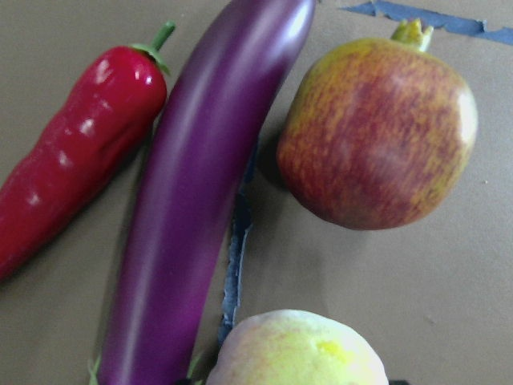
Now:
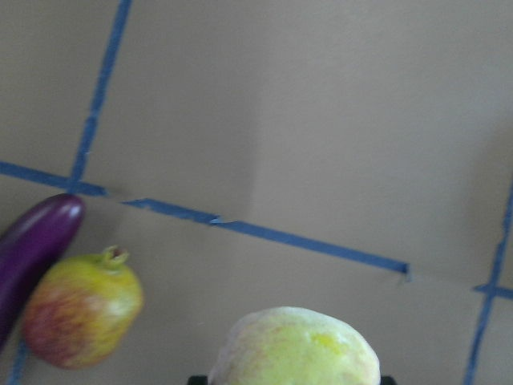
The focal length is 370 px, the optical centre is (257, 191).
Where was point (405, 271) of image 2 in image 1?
out of view
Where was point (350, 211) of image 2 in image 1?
out of view
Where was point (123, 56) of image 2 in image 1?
out of view
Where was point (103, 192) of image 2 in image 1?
out of view
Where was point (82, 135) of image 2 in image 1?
out of view
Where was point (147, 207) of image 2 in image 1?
[381, 13]
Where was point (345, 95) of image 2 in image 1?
out of view
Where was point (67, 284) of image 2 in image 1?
[396, 48]
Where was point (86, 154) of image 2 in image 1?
out of view
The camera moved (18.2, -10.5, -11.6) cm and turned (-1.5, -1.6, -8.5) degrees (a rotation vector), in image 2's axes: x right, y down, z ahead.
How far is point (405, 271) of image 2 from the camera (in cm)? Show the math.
Same point in image 1: out of view, so can't triangulate
Estimated depth ≈ 34.6 cm
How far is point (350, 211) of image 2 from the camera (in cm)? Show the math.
Same point in image 1: out of view, so can't triangulate
Estimated depth ≈ 33.9 cm
